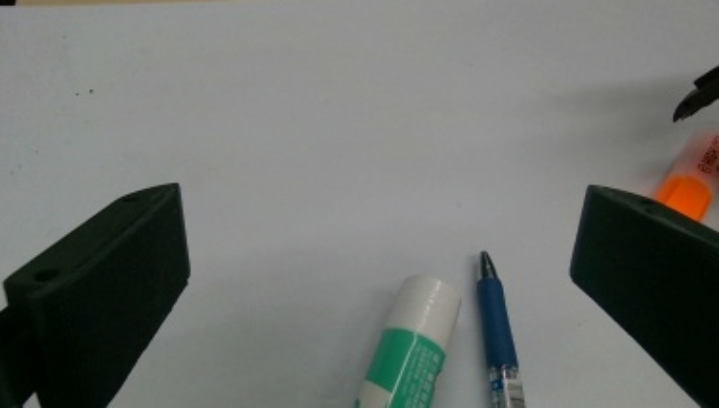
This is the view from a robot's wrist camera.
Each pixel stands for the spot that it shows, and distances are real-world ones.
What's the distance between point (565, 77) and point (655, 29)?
15.4 centimeters
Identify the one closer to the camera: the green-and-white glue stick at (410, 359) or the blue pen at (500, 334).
The green-and-white glue stick
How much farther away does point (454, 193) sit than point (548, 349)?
4.8 centimeters
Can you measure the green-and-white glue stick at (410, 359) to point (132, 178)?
16.0 centimeters
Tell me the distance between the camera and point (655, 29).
39.0 centimeters
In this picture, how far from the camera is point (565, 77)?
31.9 centimeters
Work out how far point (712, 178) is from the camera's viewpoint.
24.6 centimeters
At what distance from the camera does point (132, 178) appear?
20.6 centimeters
